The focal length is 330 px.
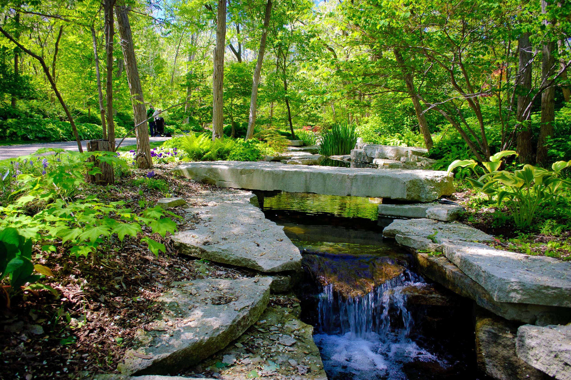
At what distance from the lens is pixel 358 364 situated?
8.81 feet

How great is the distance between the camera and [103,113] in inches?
172

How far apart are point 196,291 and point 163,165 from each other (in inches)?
183

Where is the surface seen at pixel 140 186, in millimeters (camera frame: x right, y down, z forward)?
(-2080, -43, 4668)

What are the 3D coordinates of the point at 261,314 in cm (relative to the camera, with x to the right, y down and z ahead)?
(-19, 97, 254)

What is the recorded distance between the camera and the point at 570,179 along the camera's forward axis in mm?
5141

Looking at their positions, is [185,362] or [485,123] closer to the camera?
[185,362]

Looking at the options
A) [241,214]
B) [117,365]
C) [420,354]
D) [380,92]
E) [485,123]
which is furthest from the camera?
[485,123]

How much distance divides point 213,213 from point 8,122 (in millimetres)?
11228

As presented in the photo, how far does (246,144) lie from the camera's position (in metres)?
8.62

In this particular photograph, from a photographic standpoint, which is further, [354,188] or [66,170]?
[354,188]

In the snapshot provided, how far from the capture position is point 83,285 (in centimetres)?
214

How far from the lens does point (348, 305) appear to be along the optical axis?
3.21 meters

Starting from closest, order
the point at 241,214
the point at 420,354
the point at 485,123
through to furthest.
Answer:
the point at 420,354 → the point at 241,214 → the point at 485,123

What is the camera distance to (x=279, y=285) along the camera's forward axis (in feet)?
9.67

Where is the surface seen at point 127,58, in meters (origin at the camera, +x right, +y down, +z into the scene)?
(-2.77, -2.30, 5.71)

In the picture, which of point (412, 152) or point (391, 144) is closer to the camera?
point (412, 152)

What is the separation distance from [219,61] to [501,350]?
7.84 meters

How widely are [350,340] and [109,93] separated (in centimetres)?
420

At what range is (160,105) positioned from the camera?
15523 mm

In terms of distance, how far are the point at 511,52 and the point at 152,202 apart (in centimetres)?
720

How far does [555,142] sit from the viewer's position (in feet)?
19.6

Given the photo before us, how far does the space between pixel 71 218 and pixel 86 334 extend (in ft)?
2.32
